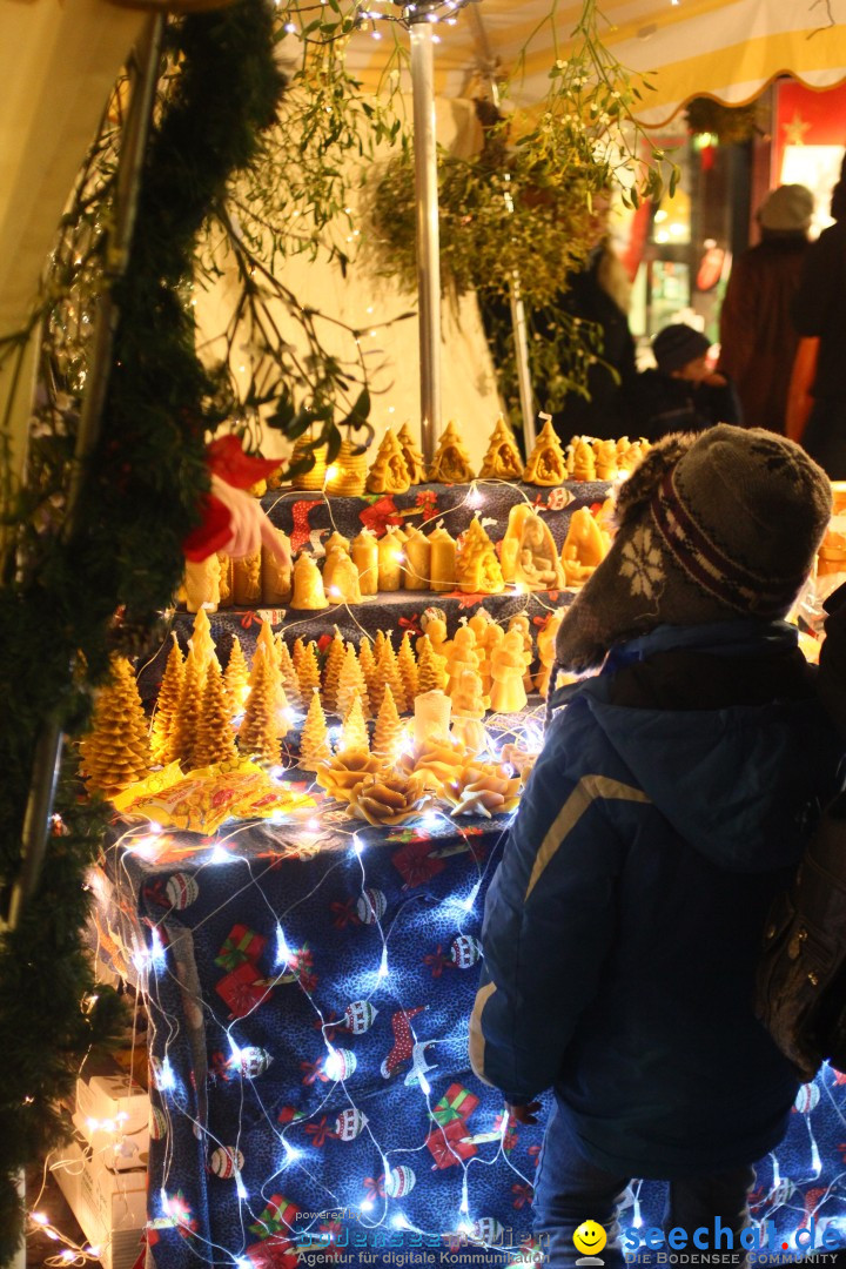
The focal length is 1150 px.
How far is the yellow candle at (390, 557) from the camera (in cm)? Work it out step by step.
Edges: (390, 529), (391, 592)
Real size ≈ 17.0 cm
Size in the image = √((391 - 390)² + (592 - 529)²) = 63 px
Depth = focal length × real size / size in the image = 1150 × 17.0 / 63 = 310.3 cm
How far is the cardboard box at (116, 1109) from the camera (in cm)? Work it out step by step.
Edges: (100, 1075), (100, 1149)
Real size ≈ 14.4 cm
Size in the image = 1149 - 1075 = 74 px
Depth = focal length × real size / size in the image = 1150 × 14.4 / 74 = 223.8 cm
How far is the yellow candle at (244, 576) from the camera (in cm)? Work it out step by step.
Edges: (249, 555), (249, 607)
Real size ≈ 13.5 cm
Size in the image = 607 - 555 = 52 px
Depth = focal length × real size / size in the image = 1150 × 13.5 / 52 = 298.6 cm
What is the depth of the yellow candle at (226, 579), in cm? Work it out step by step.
Edges: (224, 554), (225, 606)
Real size ≈ 13.5 cm
Size in the image = √((225 - 224)² + (606 - 554)²) = 52 px
Depth = focal length × real size / size in the image = 1150 × 13.5 / 52 = 298.6 cm
